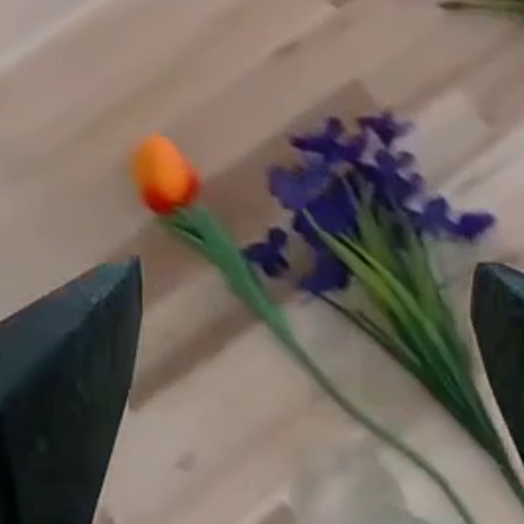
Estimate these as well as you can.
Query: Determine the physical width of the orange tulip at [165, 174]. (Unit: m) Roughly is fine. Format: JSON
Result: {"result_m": 0.03}
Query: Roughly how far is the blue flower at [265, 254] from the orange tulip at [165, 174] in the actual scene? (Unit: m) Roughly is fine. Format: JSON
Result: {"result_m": 0.08}
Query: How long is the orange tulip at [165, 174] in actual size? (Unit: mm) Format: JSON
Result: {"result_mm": 44}
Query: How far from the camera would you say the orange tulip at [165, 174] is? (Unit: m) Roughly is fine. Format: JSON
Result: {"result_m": 0.36}
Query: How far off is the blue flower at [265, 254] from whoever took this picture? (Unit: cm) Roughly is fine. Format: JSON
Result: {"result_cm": 38}
